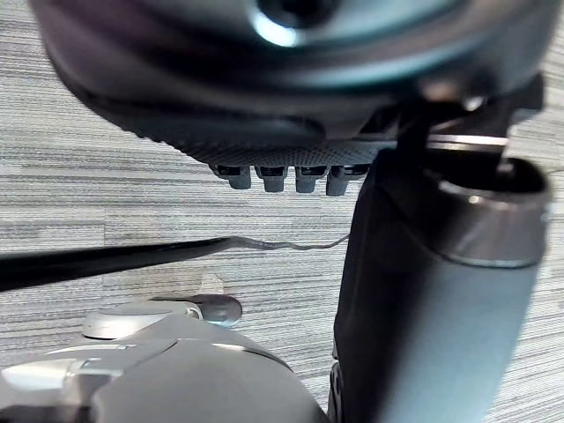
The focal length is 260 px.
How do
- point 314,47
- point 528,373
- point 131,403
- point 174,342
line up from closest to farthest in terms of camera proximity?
1. point 314,47
2. point 131,403
3. point 174,342
4. point 528,373

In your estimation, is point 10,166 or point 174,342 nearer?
point 174,342

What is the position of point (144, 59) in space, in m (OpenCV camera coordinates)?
(-0.025, -0.028, 0.044)

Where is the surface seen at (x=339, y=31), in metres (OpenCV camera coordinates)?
(0.007, -0.028, 0.038)

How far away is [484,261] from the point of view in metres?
0.04

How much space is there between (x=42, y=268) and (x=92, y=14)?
10.8 cm

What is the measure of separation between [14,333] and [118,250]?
1.754 feet

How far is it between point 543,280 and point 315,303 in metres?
0.78

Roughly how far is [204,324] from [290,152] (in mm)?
280

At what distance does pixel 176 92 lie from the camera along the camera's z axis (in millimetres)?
50

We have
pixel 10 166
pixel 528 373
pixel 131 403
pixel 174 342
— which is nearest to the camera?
pixel 131 403

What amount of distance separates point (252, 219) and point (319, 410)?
0.54 m

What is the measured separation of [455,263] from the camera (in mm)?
44

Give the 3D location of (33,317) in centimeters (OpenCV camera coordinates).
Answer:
(-49.6, 17.6, 49.2)

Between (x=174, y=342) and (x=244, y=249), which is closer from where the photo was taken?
(x=174, y=342)

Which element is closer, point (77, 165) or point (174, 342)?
point (174, 342)

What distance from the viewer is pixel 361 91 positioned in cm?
4.5

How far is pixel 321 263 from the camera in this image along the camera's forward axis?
2.158 feet

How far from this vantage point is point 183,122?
5.8 centimetres

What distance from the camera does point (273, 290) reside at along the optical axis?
61.8cm

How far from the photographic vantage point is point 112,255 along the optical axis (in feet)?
0.57

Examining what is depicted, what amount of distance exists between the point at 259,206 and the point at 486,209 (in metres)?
0.61

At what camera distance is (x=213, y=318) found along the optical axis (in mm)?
557
